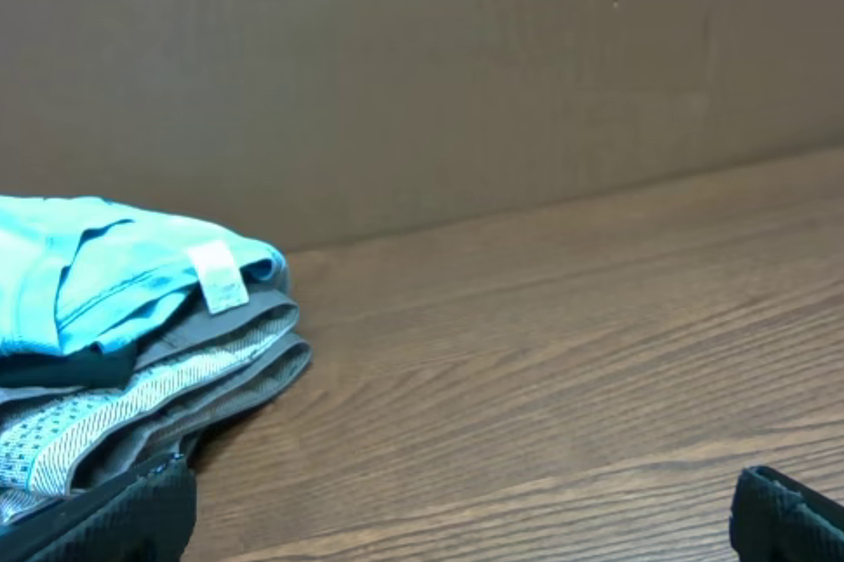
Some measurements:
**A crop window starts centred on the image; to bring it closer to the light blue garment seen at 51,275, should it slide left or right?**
Left

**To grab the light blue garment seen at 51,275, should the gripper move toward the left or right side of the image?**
Left

